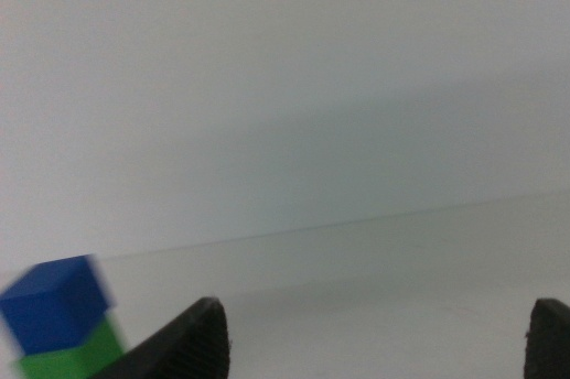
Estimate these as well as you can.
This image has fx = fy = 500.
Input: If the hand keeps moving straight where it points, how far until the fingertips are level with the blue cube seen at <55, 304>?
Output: 208 mm
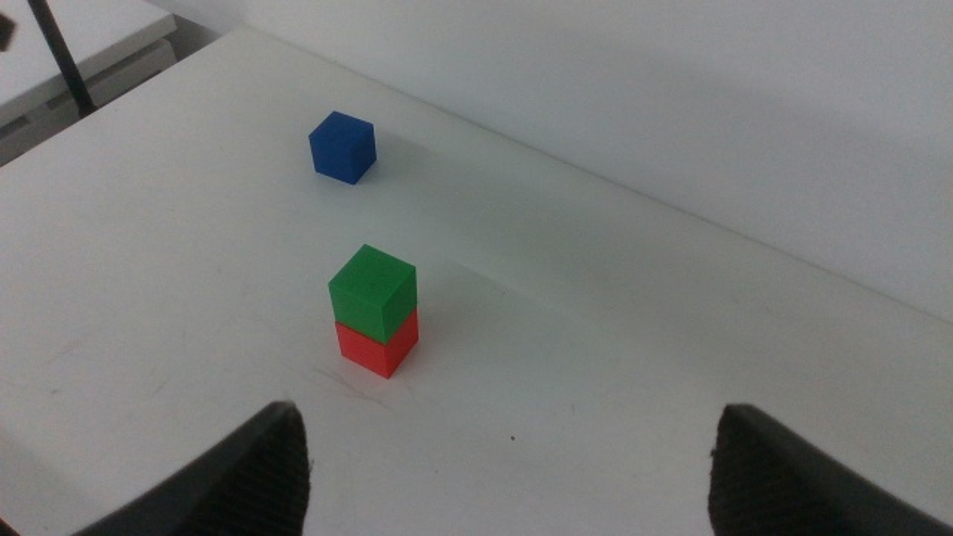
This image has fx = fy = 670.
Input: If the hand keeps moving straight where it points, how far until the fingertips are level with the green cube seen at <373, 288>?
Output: 382 mm
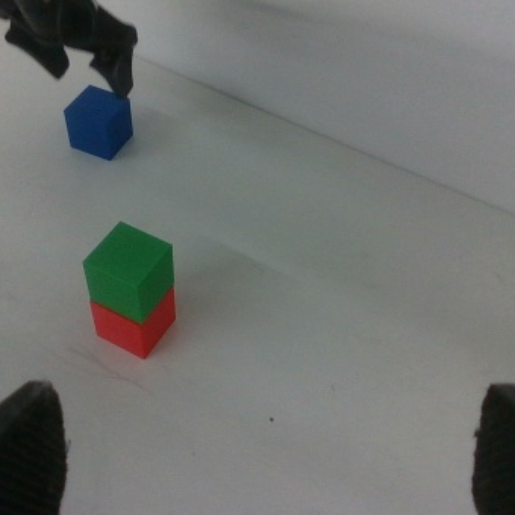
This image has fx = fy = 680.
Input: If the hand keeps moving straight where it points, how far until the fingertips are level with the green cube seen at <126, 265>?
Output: 381 mm
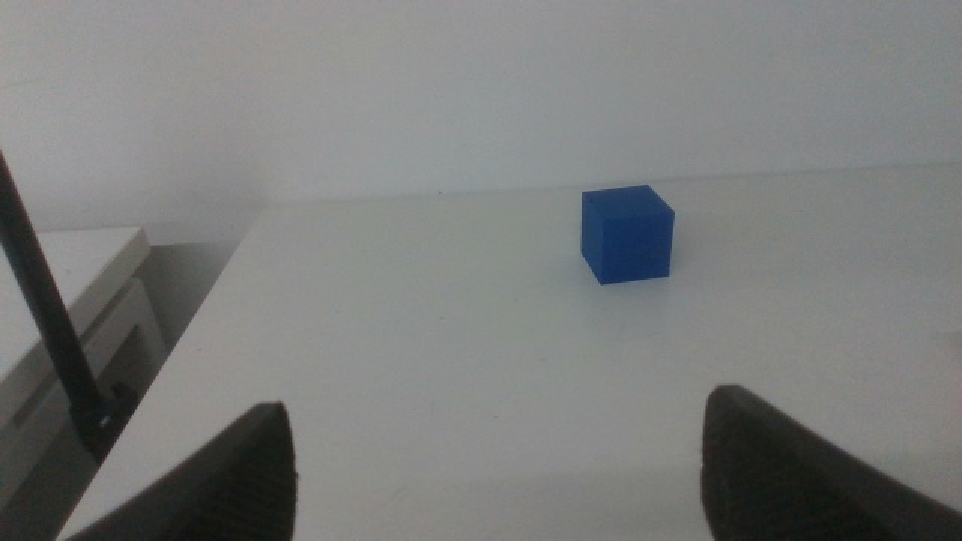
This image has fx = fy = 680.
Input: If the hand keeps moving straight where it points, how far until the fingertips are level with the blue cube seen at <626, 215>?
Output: 344 mm
